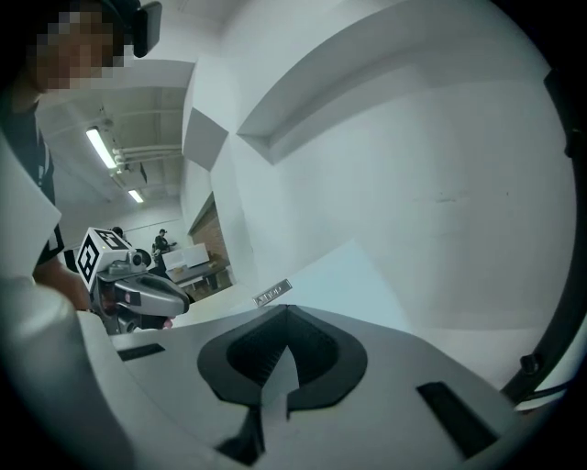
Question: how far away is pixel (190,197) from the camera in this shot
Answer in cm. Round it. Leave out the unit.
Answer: 191

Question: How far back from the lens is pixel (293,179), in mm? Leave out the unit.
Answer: 543

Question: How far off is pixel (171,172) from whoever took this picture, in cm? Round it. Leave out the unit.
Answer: 252

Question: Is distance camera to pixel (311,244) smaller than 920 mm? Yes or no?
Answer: yes

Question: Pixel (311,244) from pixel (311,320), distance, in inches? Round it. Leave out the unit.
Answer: 19

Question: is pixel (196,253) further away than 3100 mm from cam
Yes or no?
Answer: no

